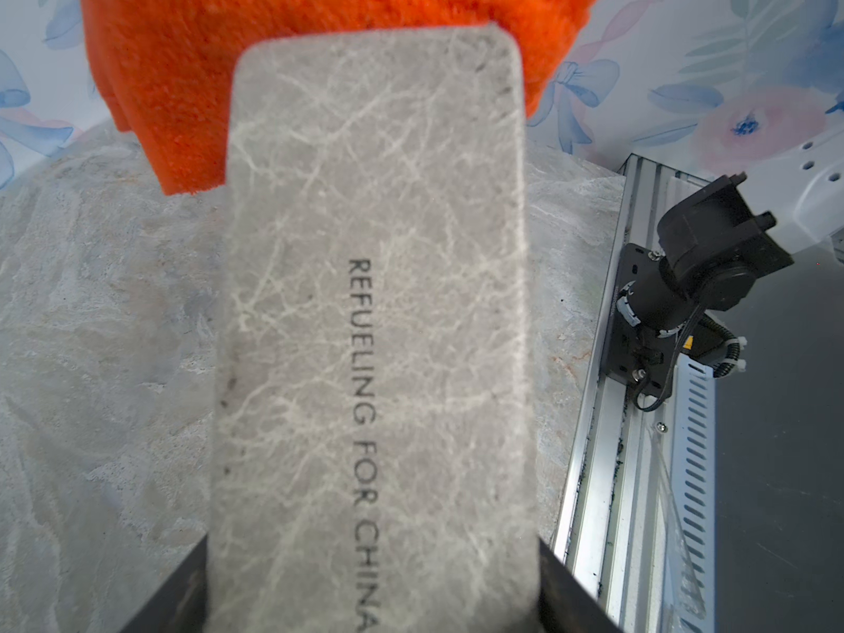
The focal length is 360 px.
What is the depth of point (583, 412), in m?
0.363
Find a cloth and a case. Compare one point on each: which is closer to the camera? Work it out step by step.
Cloth: pixel (156, 82), depth ≈ 9.8 cm
Case: pixel (375, 329), depth ≈ 6.9 cm
Depths: 6.9 < 9.8
Closer: case
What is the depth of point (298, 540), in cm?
6.5
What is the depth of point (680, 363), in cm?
39.6
